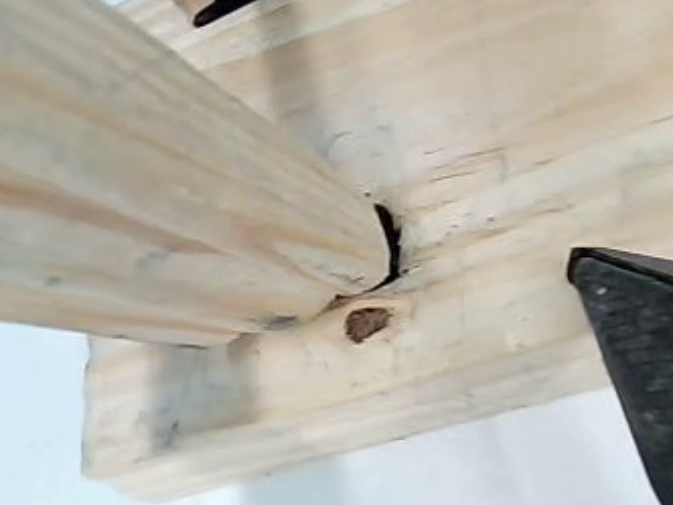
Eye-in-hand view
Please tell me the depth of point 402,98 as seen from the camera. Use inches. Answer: 5.3
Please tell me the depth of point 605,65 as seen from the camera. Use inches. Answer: 4.8
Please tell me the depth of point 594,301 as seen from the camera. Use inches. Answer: 3.7
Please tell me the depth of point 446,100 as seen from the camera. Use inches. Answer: 5.2
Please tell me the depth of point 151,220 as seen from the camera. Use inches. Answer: 2.7
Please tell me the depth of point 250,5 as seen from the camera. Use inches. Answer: 6.6
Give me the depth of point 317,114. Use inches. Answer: 5.6
